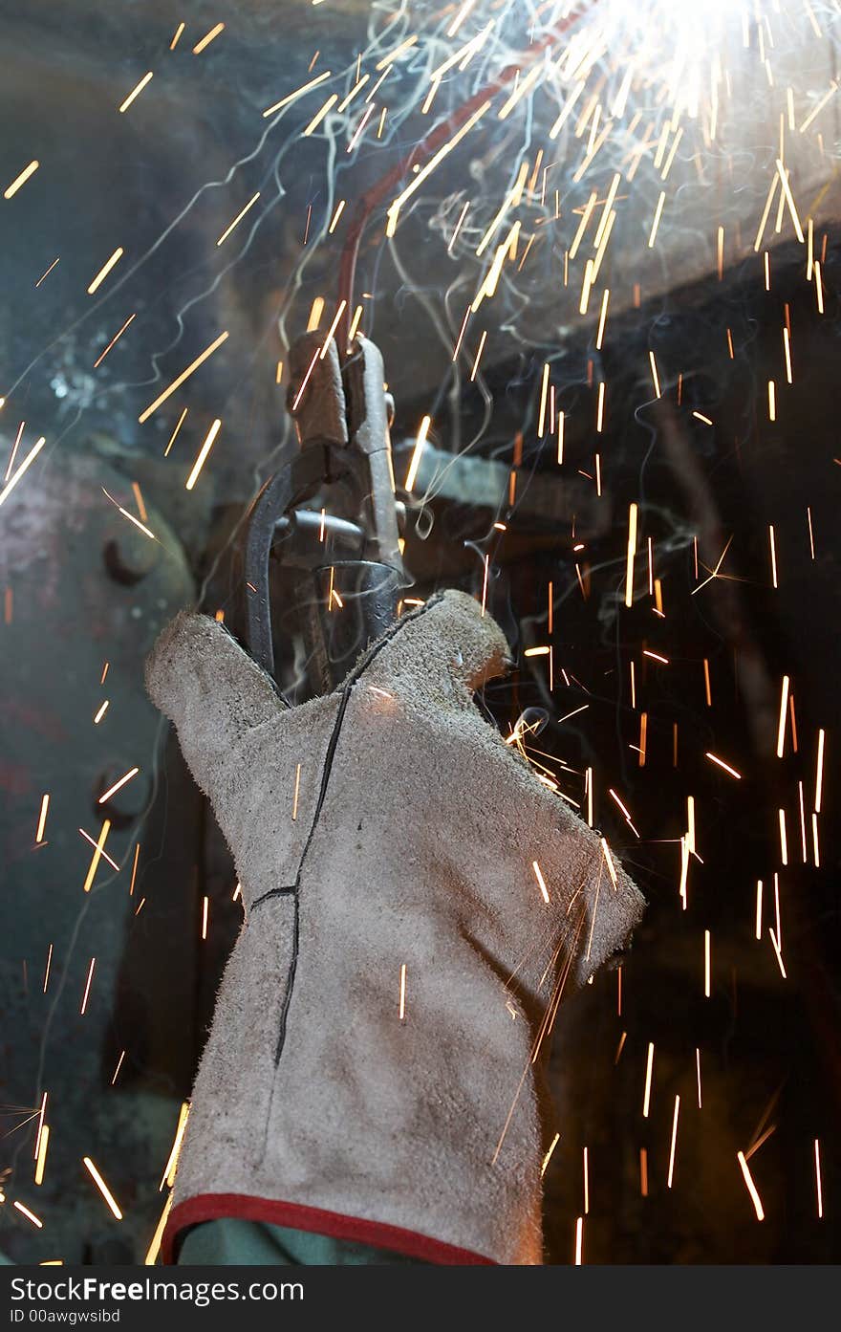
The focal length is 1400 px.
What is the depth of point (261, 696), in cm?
64.1
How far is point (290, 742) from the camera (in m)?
0.608
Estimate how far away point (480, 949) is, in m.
0.570
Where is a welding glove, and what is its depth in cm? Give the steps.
Position in the image: (380, 943)
Endpoints: (370, 650), (402, 1253)
Size in pixels = √((402 - 370)² + (1253 - 650)²) = 604 px
Real size ≈ 24.5 cm
Distance from the camera = focal length · real size / size in pixels = 1400 · 24.5 / 604 = 56.8 cm
